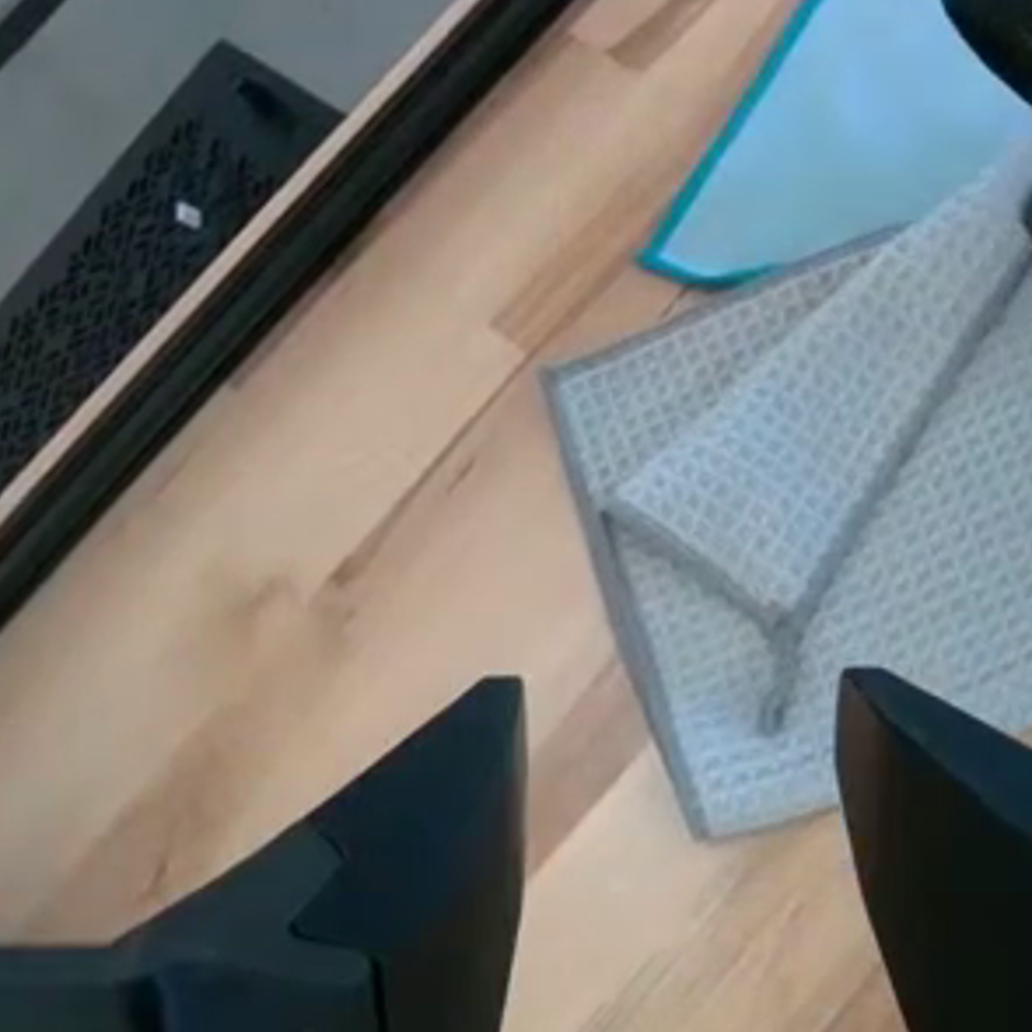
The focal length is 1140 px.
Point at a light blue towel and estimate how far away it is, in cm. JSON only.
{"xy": [876, 117], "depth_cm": 42.2}
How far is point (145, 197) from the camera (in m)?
0.848
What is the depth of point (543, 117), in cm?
45.8
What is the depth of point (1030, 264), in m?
0.391
